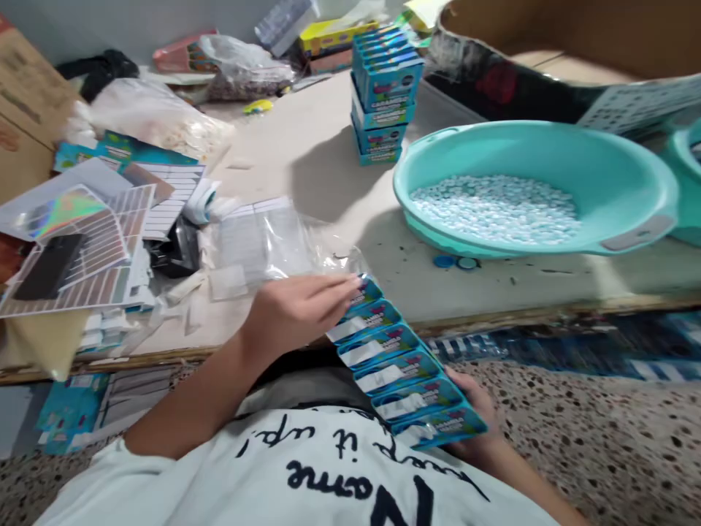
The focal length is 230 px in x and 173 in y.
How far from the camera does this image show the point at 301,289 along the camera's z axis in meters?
0.202

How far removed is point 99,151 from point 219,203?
0.973ft

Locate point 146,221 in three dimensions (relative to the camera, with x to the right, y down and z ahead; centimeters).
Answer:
(-37.9, -10.5, 36.4)

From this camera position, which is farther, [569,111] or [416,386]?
[569,111]

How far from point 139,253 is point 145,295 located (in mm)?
100

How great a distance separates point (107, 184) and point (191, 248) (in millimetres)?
258

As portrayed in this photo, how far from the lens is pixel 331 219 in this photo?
46.6 centimetres

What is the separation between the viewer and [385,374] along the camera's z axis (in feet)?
0.877

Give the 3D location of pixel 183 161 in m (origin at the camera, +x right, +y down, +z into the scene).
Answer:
(-0.362, -0.298, 0.443)

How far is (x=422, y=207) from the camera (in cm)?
44.6

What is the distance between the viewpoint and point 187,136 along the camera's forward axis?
1.481 feet

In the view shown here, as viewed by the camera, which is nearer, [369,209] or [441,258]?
[441,258]

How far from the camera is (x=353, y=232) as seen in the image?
1.494 feet

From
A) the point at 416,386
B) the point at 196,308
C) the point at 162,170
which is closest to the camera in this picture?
the point at 416,386

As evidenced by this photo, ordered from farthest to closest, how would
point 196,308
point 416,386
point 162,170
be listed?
point 162,170, point 196,308, point 416,386

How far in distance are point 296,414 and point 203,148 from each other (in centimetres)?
67.2

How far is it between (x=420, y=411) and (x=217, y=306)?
0.337 metres

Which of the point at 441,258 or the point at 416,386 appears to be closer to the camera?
the point at 416,386

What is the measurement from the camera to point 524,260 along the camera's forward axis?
0.436 metres

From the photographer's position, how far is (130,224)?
1.191 ft

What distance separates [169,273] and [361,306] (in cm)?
37.0

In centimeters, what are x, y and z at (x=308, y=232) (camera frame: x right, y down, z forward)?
(-8.5, -8.0, 45.0)

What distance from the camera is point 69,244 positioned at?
13.38 inches
